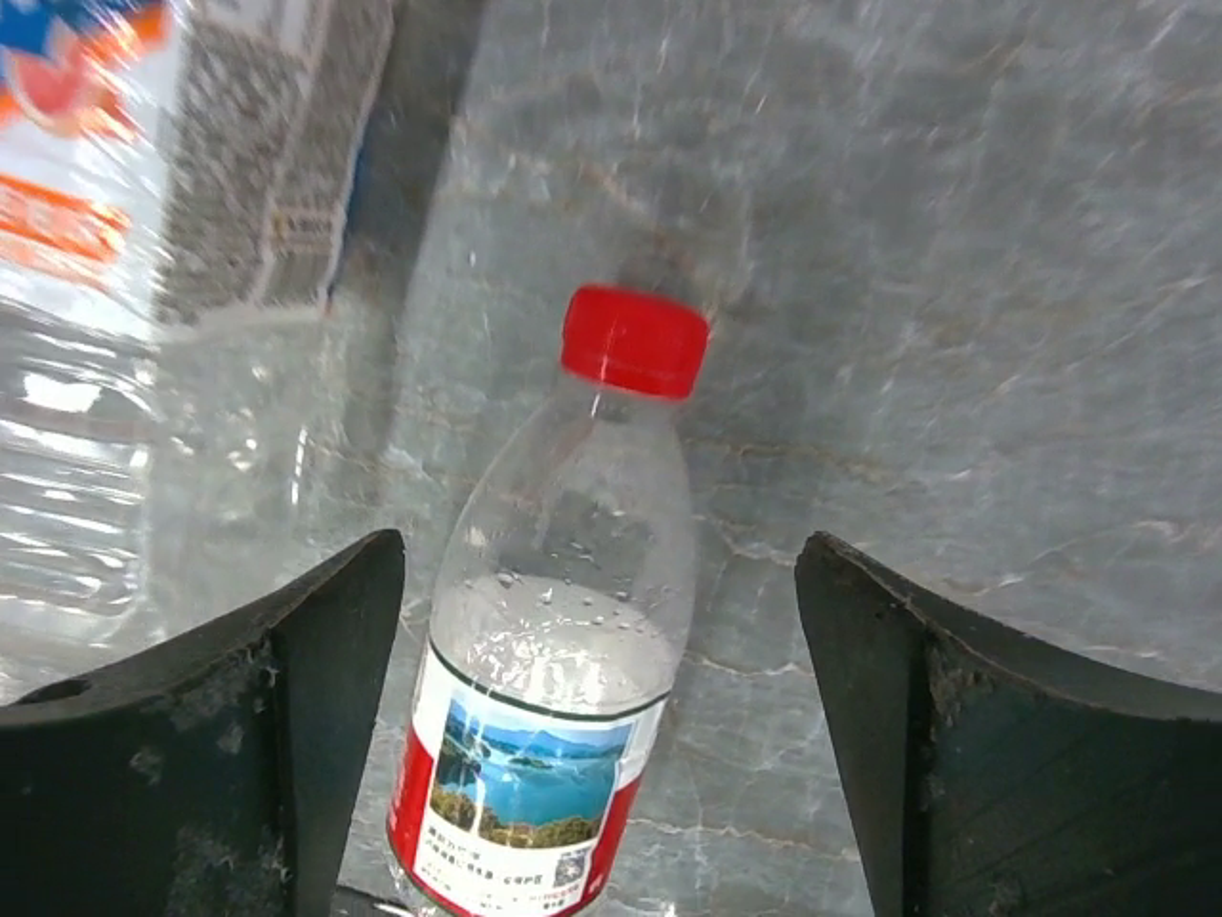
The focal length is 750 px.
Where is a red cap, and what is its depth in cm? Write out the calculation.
Location: (636, 339)
Endpoints: (564, 326), (704, 357)
Apparent span = sqrt((704 - 564)**2 + (357 - 326)**2) = 143 px
Real span ~ 3.1 cm
Distance = focal length * real span / apparent span = 750 * 3.1 / 143 = 16.3 cm
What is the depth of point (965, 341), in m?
0.193
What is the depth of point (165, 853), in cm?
7.1
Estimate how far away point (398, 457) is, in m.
0.207
